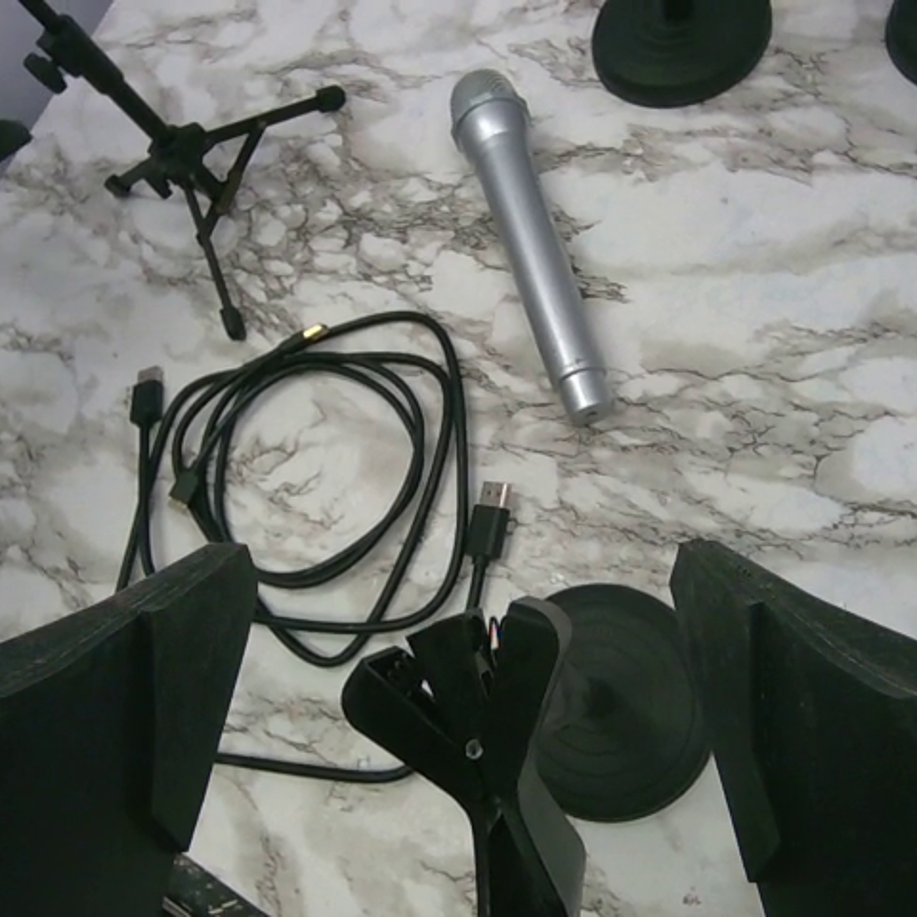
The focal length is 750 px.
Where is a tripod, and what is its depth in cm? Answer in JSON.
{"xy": [69, 48], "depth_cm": 42.5}
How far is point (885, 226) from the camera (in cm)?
39.8
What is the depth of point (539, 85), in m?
0.494
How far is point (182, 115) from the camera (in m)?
0.585
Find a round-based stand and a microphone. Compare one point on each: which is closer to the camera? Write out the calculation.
Round-based stand: at (621, 740), depth ≈ 34.3 cm
Microphone: at (490, 109), depth ≈ 44.2 cm
Depths: 34.3 < 44.2
Answer: round-based stand
